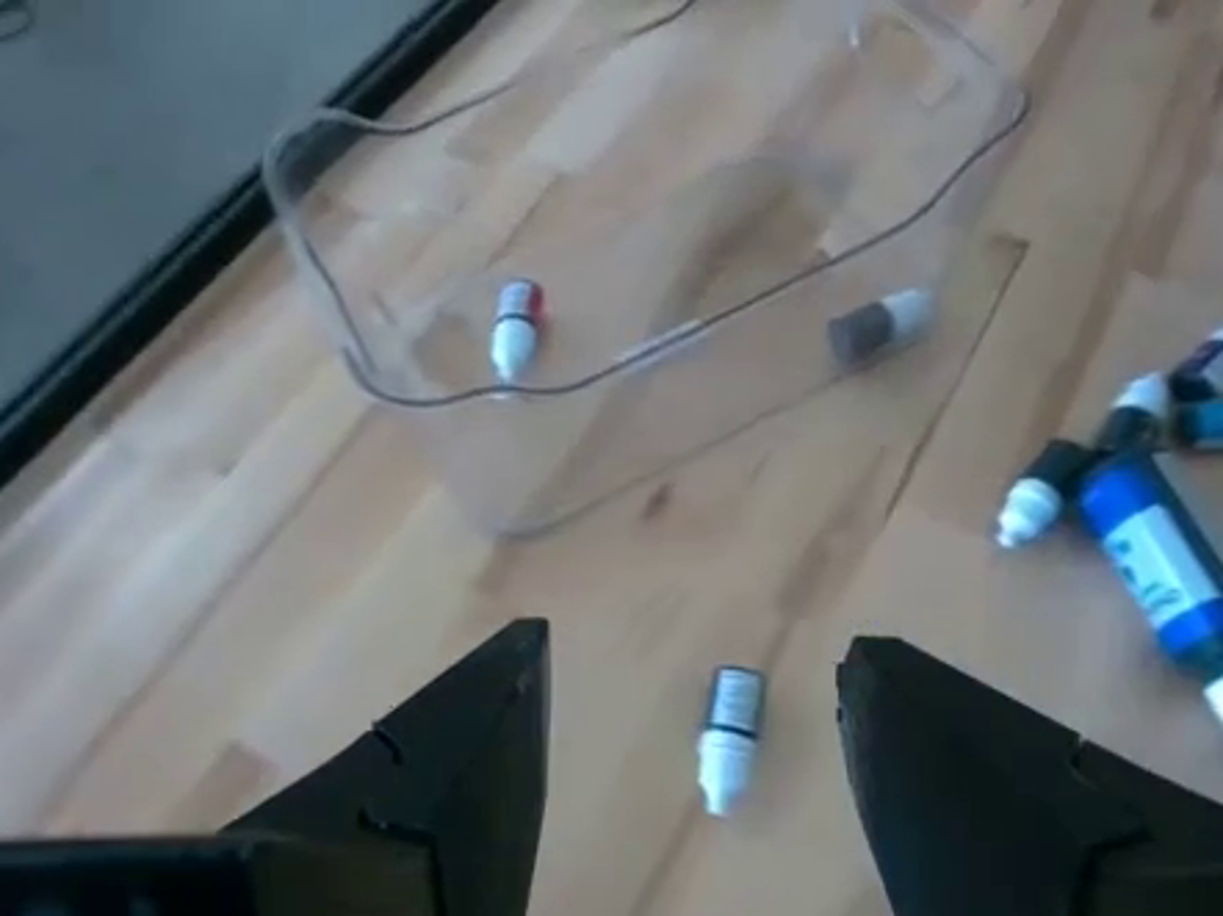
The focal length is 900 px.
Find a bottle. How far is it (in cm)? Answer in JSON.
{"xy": [734, 695], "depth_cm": 30.4}
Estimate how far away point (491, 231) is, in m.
0.460
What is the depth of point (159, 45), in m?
2.247
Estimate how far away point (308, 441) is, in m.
0.405
